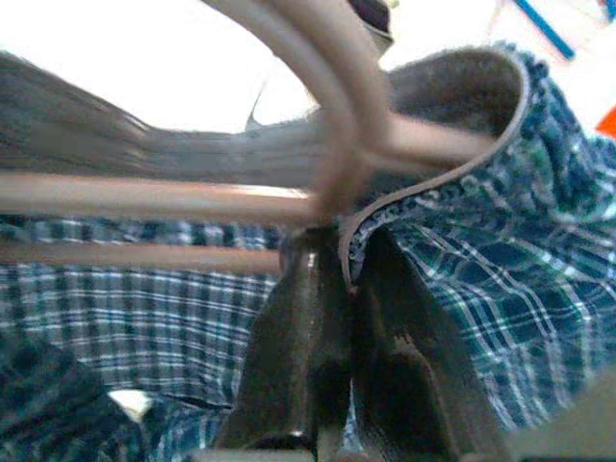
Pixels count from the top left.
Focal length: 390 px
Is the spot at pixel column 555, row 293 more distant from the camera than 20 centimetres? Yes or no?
no

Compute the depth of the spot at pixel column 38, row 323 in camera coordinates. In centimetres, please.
Around 16.4 centimetres.

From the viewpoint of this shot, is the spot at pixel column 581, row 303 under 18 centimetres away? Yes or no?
yes

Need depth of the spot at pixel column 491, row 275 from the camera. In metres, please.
The camera is 0.098 metres from the spot at pixel column 491, row 275.

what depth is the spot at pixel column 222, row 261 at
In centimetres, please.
It's roughly 12.2 centimetres from the lens.

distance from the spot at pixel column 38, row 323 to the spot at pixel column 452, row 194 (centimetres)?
Around 17.5 centimetres, point to point.

